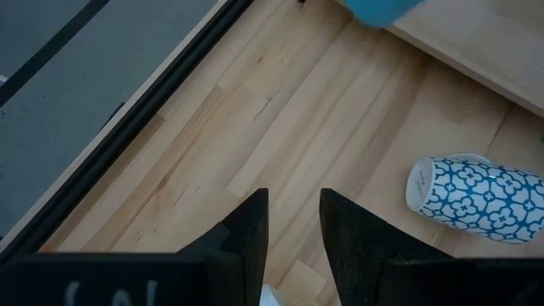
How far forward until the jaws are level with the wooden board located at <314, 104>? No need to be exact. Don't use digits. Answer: two hundred seventy-four millimetres
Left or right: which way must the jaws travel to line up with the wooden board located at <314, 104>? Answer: right
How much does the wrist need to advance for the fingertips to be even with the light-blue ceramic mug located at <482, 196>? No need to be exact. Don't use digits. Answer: one hundred forty-five millimetres
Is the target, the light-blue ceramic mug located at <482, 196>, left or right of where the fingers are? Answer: right
